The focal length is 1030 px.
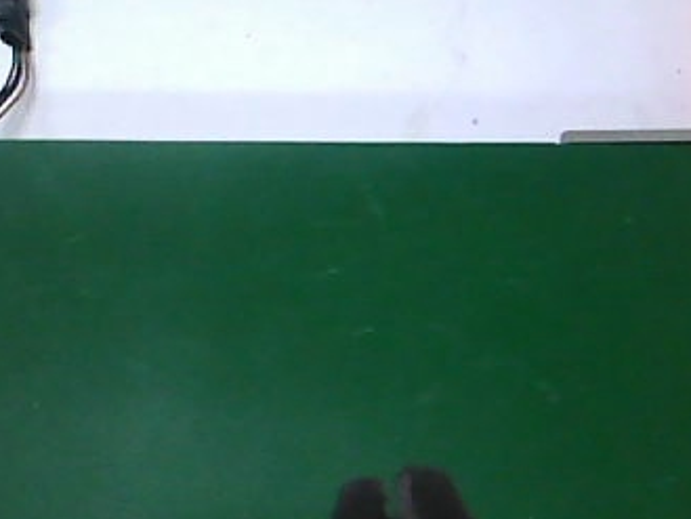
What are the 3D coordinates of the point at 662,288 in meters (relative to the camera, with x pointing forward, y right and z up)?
(0.312, 0.097, -0.009)

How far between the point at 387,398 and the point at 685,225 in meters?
0.11

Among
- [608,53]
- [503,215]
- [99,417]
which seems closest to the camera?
[99,417]

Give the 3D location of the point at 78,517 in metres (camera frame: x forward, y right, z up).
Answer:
(0.294, -0.075, -0.072)

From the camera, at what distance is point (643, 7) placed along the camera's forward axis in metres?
0.45

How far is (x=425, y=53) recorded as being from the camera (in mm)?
448

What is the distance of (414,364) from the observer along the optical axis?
0.31 meters

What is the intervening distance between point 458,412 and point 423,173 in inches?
3.25

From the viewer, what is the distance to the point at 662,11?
0.45 metres

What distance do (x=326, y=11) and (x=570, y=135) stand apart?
0.16 meters

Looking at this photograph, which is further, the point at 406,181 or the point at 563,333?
the point at 406,181

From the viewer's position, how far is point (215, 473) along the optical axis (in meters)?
0.30

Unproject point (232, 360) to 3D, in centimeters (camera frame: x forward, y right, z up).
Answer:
(31.3, -3.4, -3.0)

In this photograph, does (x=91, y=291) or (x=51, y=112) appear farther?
(x=51, y=112)

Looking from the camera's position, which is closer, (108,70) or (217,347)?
(217,347)

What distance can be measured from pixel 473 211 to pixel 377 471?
0.09m

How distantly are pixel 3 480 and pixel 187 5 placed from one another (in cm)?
24.7

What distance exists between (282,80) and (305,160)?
0.11 metres

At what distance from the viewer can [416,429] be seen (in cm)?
29.8

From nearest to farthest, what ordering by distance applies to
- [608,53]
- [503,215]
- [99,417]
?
1. [99,417]
2. [503,215]
3. [608,53]

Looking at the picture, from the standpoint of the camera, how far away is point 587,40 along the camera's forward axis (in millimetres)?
444

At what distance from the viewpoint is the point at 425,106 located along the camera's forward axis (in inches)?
17.10

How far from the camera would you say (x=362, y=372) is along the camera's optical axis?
0.31m
